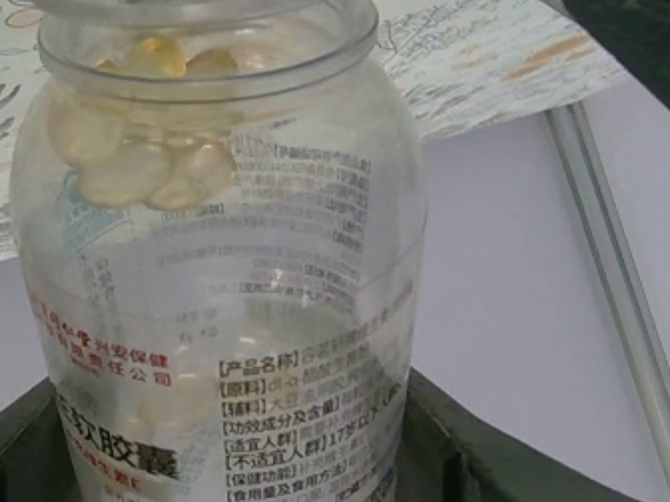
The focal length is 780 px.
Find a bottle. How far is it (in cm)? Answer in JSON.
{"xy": [218, 174], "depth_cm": 7.3}
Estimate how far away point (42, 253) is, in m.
0.080
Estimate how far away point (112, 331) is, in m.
0.080
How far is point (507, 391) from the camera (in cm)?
73.3
